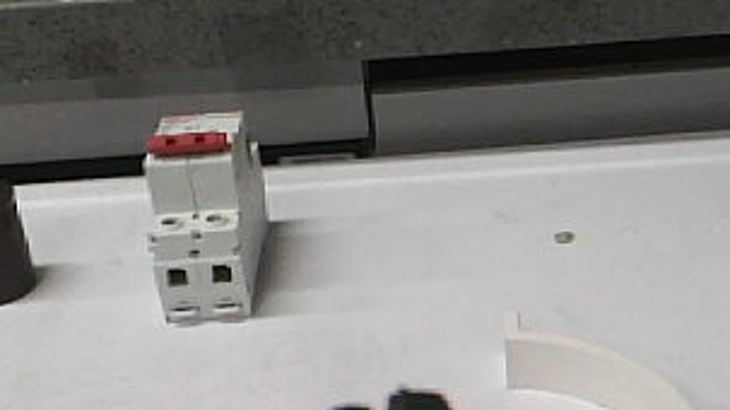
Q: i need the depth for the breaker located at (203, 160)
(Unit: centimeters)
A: 46.3cm
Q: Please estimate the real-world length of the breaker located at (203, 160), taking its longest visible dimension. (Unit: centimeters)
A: 8.2cm
